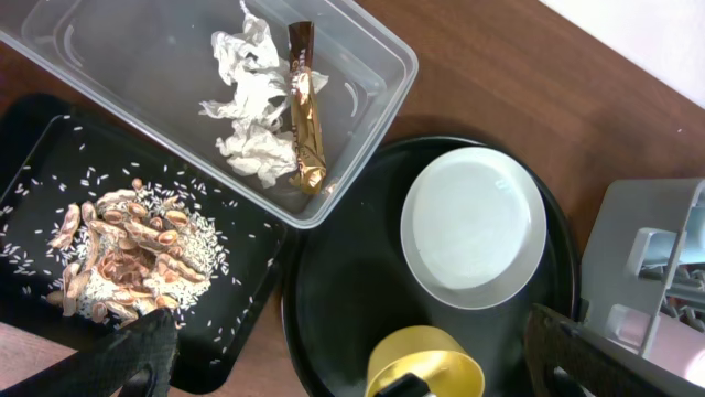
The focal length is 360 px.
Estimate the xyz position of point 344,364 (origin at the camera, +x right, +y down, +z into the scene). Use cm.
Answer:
(-1.1, 18.1, 39.2)

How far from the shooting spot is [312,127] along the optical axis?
35.2 centimetres

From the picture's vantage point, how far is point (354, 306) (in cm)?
39.6

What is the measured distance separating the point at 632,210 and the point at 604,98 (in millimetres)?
161

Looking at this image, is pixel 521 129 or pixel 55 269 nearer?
pixel 55 269

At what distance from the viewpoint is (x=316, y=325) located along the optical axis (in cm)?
38.7

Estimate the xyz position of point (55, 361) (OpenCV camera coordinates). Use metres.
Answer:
(-0.275, 0.149, 0.325)

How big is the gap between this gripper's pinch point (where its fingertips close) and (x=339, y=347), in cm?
32.3

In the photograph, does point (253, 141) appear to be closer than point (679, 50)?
Yes

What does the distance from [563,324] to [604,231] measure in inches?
18.65

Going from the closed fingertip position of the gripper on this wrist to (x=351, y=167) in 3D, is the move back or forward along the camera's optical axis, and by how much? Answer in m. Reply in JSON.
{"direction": "forward", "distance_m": 0.228}

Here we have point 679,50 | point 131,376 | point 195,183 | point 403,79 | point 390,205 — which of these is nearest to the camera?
point 131,376

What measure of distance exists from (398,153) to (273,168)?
0.142 metres

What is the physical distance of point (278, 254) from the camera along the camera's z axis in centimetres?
37.6

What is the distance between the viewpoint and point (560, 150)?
471mm

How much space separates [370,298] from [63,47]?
0.392 meters

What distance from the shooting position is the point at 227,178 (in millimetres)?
312

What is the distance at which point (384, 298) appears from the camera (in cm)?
40.5

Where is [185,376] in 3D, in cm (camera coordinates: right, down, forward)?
(-16.2, 17.0, 34.0)

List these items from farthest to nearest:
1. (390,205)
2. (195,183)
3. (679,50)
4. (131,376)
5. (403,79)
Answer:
(679,50) → (390,205) → (195,183) → (403,79) → (131,376)

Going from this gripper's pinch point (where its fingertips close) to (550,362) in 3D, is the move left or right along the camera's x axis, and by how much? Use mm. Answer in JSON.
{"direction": "right", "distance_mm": 47}

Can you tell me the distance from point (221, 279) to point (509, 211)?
13.47 inches

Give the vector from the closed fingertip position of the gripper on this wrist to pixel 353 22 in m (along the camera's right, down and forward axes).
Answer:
(0.000, -0.193, 0.226)

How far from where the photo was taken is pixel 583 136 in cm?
48.1

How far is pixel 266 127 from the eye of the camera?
1.155ft

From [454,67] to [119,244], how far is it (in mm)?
413

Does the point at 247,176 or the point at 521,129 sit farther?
the point at 521,129
